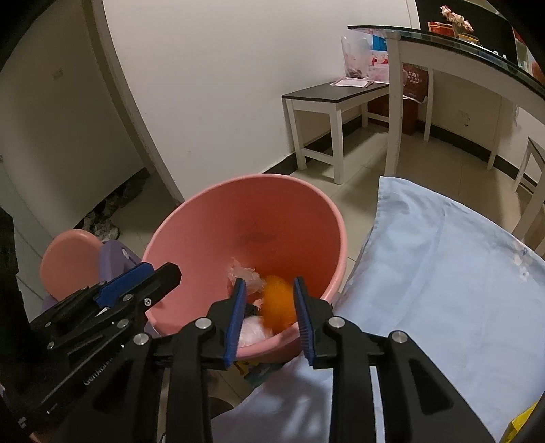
Which one is more in the foreground, the surface at x=344, y=159 or the surface at x=323, y=353? the surface at x=323, y=353
Which one is more in the foreground, the surface at x=357, y=296 or the surface at x=414, y=218? the surface at x=357, y=296
What's the front-to-back distance from the surface at x=371, y=289 to the surface at x=278, y=222, relative to the camera? 0.144 m
depth from camera for the surface at x=257, y=154 0.961 m
Can you measure the surface at x=278, y=222 to the surface at x=357, y=296? 0.174 m
Estimate the distance that separates the surface at x=323, y=353 and the surface at x=414, y=218. 0.207 m
What is the Euclidean distance between the surface at x=371, y=289 and the surface at x=257, y=154? 0.913 m
